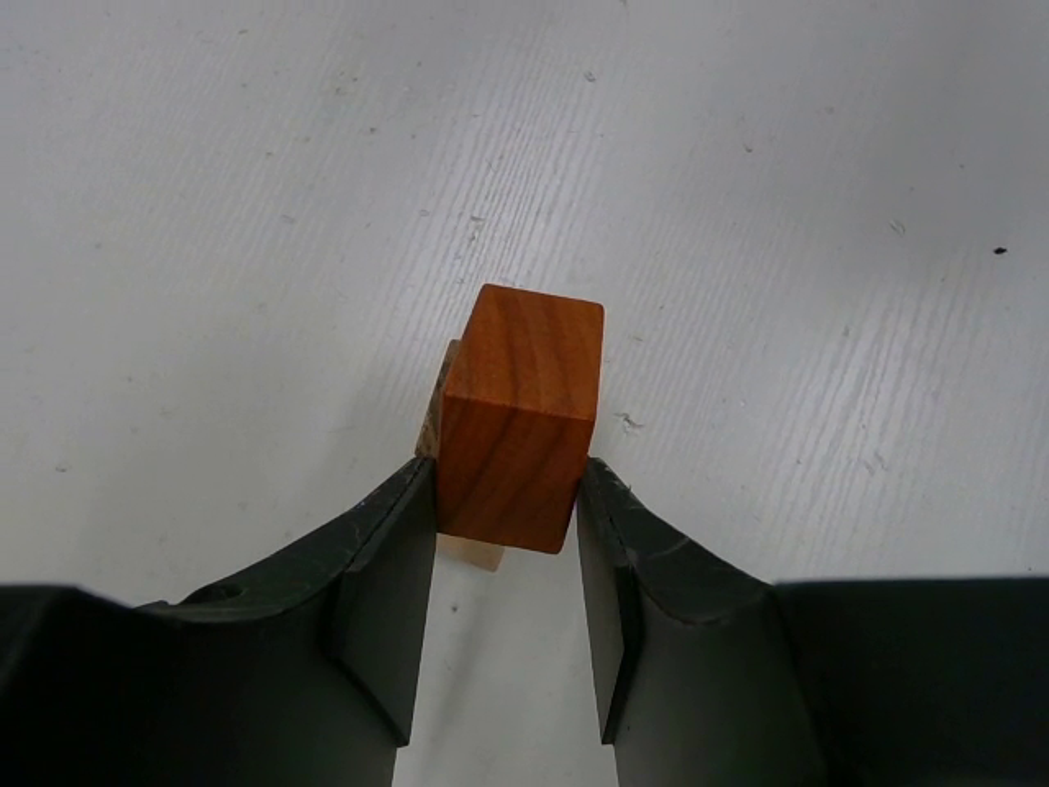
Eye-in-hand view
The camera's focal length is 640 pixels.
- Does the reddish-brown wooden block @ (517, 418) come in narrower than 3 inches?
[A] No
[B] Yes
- B
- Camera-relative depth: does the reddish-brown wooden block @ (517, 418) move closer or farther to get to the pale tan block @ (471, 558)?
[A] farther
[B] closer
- A
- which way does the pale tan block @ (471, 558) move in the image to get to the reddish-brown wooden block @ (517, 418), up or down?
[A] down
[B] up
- B
